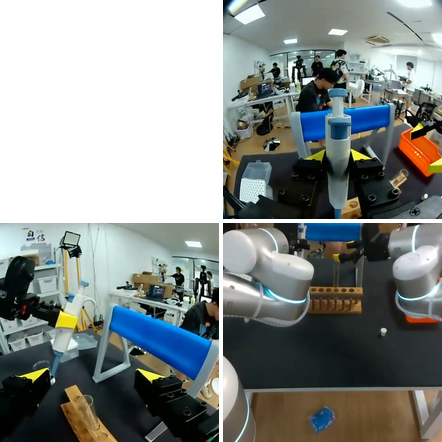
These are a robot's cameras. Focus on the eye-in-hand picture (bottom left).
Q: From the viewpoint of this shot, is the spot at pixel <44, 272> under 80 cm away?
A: no
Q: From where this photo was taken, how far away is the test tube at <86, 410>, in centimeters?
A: That's 14.3 cm.
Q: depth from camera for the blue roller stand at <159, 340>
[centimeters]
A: About 21.8 cm.
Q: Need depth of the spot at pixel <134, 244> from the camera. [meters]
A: The spot at pixel <134, 244> sits about 2.791 m away.
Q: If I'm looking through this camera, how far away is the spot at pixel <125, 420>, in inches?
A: 10.8 in.
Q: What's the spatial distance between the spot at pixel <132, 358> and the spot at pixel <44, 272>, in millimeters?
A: Around 2079 mm.
